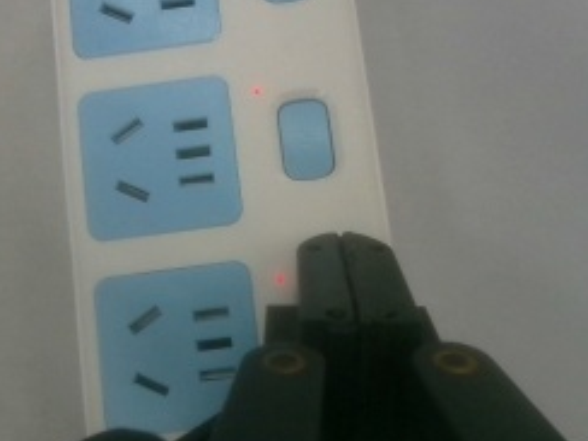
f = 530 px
Operator: How far off is the strip seen at 155,157 from whoever took this picture? Answer in m. Digits only.
Robot: 0.116
Operator: What's the depth to the surface at 309,285? Answer in m. Digits only.
Robot: 0.083
Operator: In this image, is the surface at 461,80 over 0.3 m away from the camera?
Robot: no
Operator: Could you tell me how far apart the blue switch seen at 304,138 and the strip seen at 155,157 really are? Answer in m. Digits only.
Robot: 0.033
